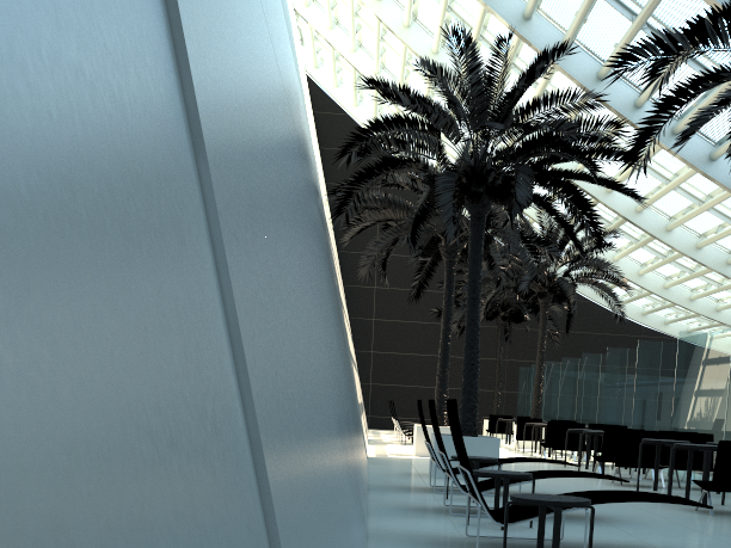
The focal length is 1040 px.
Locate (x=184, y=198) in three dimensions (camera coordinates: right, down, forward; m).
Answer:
(-0.27, -0.11, 1.67)

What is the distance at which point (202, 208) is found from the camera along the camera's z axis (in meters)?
1.87

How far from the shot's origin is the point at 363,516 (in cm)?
833

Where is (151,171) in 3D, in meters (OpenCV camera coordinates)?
(-0.27, -0.12, 1.42)

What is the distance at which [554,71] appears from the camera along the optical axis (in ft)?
79.4

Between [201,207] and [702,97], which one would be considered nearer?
[201,207]

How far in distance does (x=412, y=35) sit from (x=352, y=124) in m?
12.8

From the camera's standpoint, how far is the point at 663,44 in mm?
10866

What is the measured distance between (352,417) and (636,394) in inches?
442

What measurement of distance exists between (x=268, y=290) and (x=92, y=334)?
1799mm

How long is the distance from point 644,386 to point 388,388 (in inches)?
794

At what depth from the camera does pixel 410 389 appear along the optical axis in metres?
40.7

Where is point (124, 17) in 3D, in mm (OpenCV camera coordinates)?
(-301, -312, 1470)

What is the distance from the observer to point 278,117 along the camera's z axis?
5714 millimetres

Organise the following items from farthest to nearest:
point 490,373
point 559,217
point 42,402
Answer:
point 490,373, point 559,217, point 42,402

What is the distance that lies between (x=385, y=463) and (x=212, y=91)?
652 inches

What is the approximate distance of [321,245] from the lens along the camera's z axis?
451 inches

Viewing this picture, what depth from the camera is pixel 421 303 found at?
135 ft

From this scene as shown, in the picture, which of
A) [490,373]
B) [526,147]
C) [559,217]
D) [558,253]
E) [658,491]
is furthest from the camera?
[490,373]

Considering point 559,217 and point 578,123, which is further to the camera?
point 559,217

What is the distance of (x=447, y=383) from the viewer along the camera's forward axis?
21991 mm

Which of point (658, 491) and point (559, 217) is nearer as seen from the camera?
point (658, 491)

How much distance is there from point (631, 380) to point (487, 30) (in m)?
8.80
